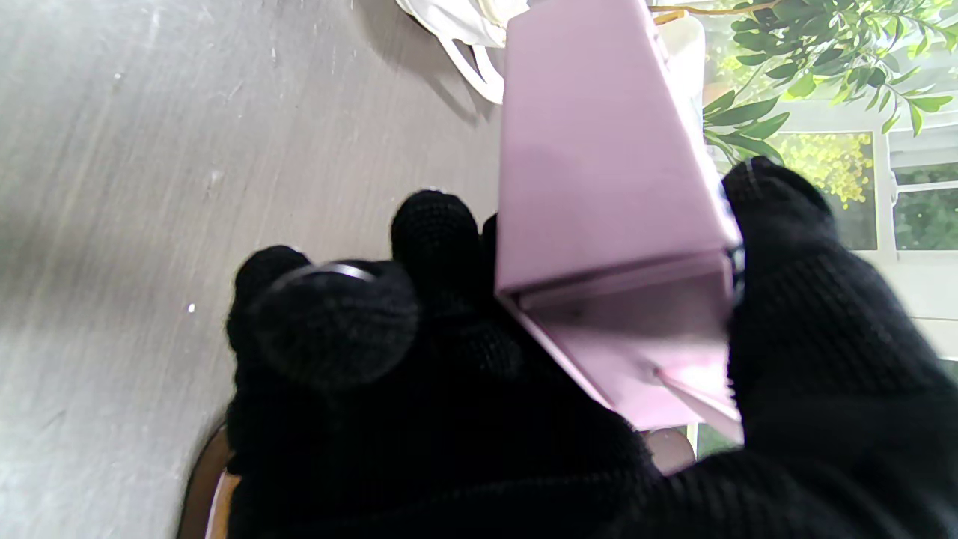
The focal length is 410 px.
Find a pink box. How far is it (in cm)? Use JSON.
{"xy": [620, 240], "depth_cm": 6.6}
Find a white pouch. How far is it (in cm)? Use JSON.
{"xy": [470, 21], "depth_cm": 34.5}
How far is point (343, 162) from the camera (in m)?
0.240
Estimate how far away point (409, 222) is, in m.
0.084
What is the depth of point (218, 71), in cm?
17.1
